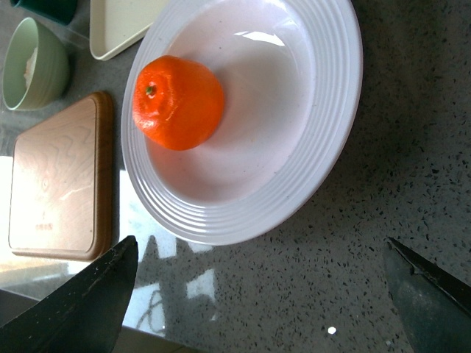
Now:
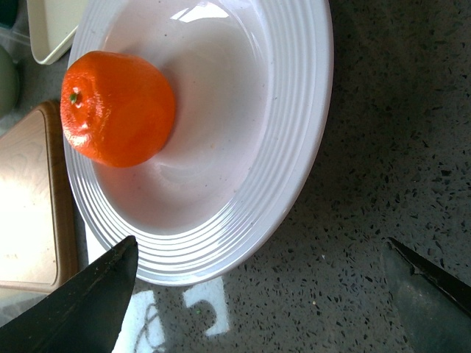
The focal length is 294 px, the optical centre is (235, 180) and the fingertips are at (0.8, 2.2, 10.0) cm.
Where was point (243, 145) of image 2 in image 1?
[280, 141]
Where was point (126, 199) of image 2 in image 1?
[173, 177]
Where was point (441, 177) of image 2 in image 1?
[432, 174]
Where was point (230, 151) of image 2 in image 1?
[268, 145]
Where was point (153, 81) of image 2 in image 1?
[212, 84]
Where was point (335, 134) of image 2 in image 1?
[355, 138]
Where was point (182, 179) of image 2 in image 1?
[223, 165]
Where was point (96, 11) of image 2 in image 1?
[165, 22]
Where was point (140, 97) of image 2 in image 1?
[203, 94]
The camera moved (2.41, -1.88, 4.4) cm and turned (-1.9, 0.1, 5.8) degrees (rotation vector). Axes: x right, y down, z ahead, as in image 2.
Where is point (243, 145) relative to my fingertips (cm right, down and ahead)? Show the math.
In image 1: (280, 141)
Lens distortion: small
With the camera's turn undone = (280, 141) rotated by (1.9, -0.1, -5.8) degrees = (275, 127)
Parallax in x = 275 - 243 = 32 px
Pixels from centre = 275 - 235 = 40 px
Depth = (focal length · move right - pixels from centre · move ahead) / parallax = (294 · 2.41 - 40 · 4.4) / 32 = (708.54 - 176) / 32 = 532.54 / 32 = 16.6 cm
Right of the camera = (x - centre x) · depth / focal length = (243 - 235) · 16.6 / 294 = 0.5 cm
Down from the camera = (y - centre y) · depth / focal length = (145 - 180) · 16.6 / 294 = -2.0 cm
Offset = (right, down, depth) - fingertips = (0.5, -2.0, 16.6) - (0.8, 2.2, 10.0) = (-0.3, -4.2, 6.6) cm
Is that point where the fingertips would close? no
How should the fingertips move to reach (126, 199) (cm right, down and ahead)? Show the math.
In image 1: (173, 177)
Lens distortion: small
With the camera's turn undone = (173, 177) rotated by (1.9, -0.1, -5.8) degrees = (172, 174)
Parallax in x = 172 - 126 = 46 px
Pixels from centre = 172 - 235 = -63 px
Depth = (focal length · move right - pixels from centre · move ahead) / parallax = (294 · 2.41 - (-63) · 4.4) / 46 = (708.54 - (-277.2)) / 46 = 985.74 / 46 = 21.4 cm
Right of the camera = (x - centre x) · depth / focal length = (126 - 235) · 21.4 / 294 = -7.9 cm
Down from the camera = (y - centre y) · depth / focal length = (199 - 180) · 21.4 / 294 = 1.4 cm
Offset = (right, down, depth) - fingertips = (-7.9, 1.4, 21.4) - (0.8, 2.2, 10.0) = (-8.7, -0.8, 11.4) cm
Is that point where the fingertips would close? no
